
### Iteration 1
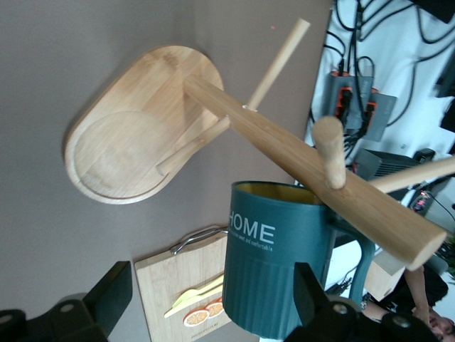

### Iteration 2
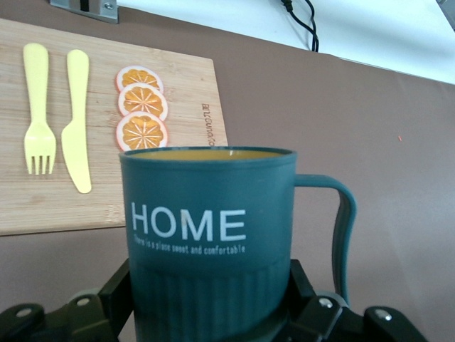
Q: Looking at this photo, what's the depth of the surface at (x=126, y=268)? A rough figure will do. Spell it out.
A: One hundred thirty-eight millimetres.
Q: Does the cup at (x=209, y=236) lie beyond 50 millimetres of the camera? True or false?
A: True.
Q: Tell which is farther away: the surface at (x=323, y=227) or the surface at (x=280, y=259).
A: The surface at (x=323, y=227).
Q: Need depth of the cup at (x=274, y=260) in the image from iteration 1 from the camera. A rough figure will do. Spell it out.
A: One hundred seventy-seven millimetres.
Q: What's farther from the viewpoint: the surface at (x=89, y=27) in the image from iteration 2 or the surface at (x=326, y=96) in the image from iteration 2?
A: The surface at (x=326, y=96) in the image from iteration 2.
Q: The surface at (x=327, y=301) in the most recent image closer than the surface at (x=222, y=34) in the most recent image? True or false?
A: True.
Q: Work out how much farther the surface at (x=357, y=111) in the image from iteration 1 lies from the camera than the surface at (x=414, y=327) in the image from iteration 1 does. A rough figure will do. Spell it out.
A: Three hundred eighty-five millimetres.
